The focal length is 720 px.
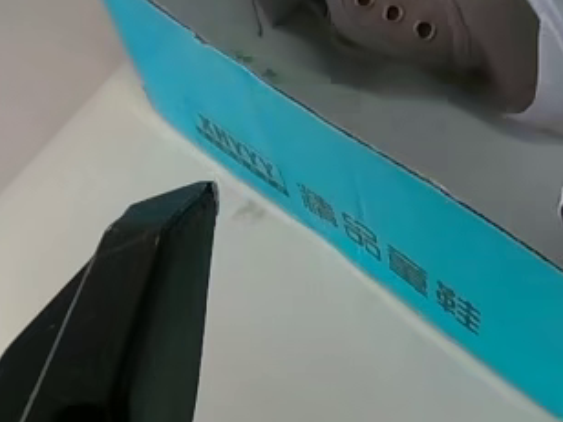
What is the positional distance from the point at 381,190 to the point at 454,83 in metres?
0.117

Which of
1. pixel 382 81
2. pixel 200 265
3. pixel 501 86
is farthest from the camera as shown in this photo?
pixel 382 81

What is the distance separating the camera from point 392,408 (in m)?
0.236

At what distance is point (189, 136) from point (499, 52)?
0.135 metres

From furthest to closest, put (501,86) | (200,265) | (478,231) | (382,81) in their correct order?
(382,81)
(501,86)
(478,231)
(200,265)

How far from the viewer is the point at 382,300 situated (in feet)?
0.849

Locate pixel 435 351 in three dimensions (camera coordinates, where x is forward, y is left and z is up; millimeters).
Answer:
(245, -53, -48)

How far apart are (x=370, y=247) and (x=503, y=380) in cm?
6.2

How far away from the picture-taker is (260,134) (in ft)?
0.816

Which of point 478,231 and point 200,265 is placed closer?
point 200,265

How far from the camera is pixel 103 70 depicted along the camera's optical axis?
35.6 cm

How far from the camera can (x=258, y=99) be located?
23.1 cm

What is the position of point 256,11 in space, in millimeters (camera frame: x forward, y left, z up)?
(323, 11, 91)

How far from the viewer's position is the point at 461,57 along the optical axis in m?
0.260

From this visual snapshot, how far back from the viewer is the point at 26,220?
315 mm

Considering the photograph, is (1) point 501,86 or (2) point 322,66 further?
(2) point 322,66

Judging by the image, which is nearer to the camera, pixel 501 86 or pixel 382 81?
pixel 501 86

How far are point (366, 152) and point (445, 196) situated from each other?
28 mm

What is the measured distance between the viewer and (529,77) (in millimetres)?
243

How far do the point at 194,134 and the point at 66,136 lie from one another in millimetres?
70

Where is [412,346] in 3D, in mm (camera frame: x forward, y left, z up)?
(247, -45, -46)

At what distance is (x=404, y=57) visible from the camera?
0.272 metres

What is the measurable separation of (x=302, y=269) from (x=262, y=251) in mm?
18
